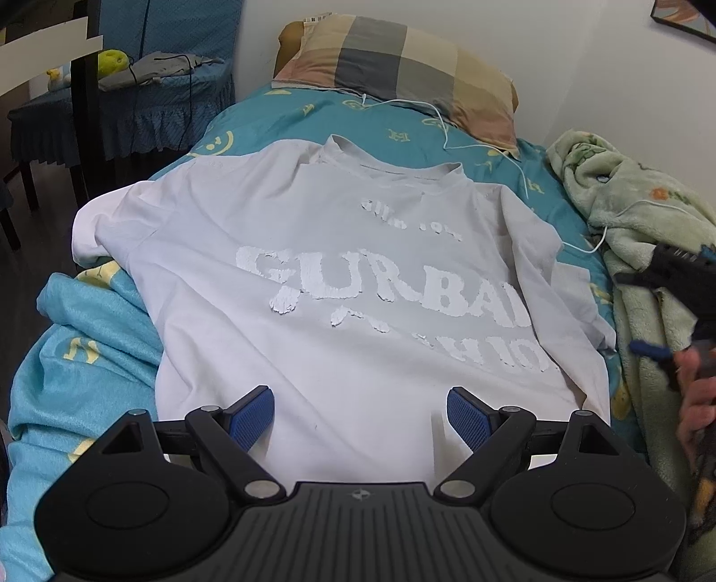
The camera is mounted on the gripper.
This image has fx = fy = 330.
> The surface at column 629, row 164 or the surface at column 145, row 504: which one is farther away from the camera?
the surface at column 629, row 164
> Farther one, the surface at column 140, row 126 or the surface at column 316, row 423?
the surface at column 140, row 126
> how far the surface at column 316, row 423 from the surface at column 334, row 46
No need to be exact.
985 millimeters
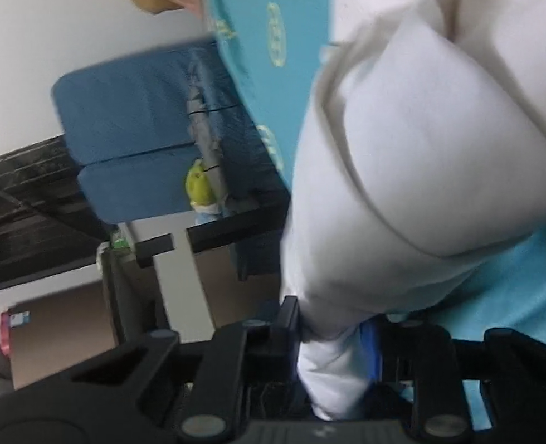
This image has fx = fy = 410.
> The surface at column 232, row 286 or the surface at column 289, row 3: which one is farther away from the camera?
the surface at column 232, row 286
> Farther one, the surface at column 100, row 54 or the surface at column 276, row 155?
the surface at column 100, row 54
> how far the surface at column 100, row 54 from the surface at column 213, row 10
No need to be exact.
730 millimeters
